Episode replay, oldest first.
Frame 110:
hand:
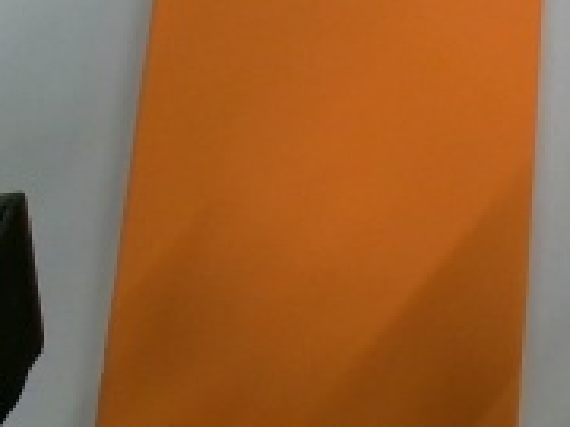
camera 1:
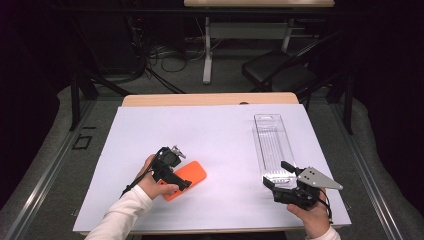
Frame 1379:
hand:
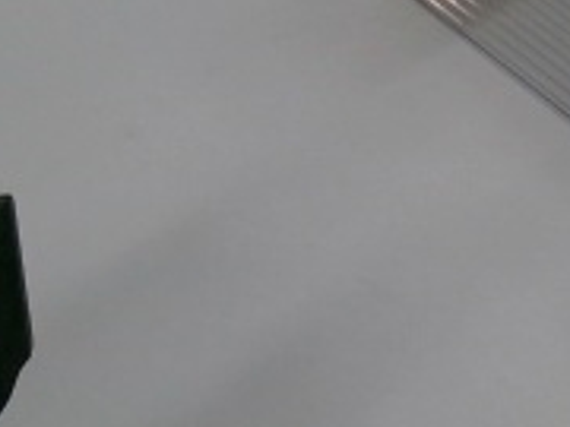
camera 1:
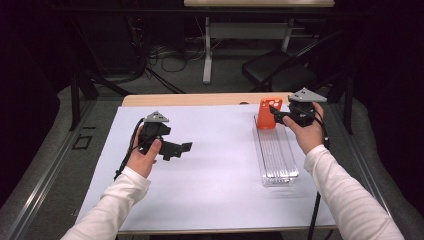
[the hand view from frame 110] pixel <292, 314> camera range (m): 0.124
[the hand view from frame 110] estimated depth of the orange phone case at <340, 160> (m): 0.128
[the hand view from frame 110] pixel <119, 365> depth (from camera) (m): 0.122
